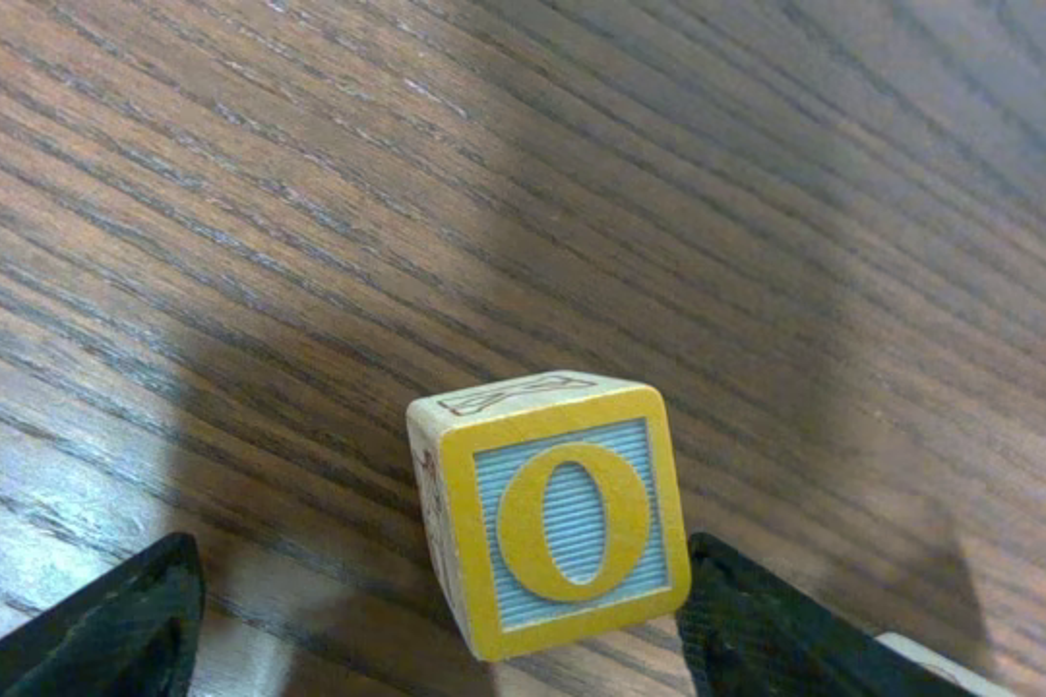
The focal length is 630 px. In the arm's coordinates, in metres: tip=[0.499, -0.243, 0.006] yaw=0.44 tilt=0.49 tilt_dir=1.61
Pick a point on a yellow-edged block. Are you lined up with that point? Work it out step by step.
Yellow-edged block: pixel (541, 448)
Spot straight below the gripper: (426, 572)
Offset right in the picture ≈ 0.009 m
Offset up in the picture ≈ 0.022 m
Picture right, in the arm's axes = (cos(yaw), sin(yaw)) = (cos(0.44), sin(0.44)) = (0.905, 0.426)
Picture up, in the arm's axes = (-sin(yaw), cos(yaw)) = (-0.426, 0.905)
Move = offset right × picture right + offset up × picture up = 0.009 × (0.905, 0.426) + 0.022 × (-0.426, 0.905) = (-0.001, 0.024) m
New position = tip + move = (0.499, -0.243) + (-0.001, 0.024) = (0.498, -0.219) m
Distance to move = √((-0.001)² + 0.024²) = 0.024 m
Lined up (within 0.02 m)? 0.024 ≥ 0.02, so no
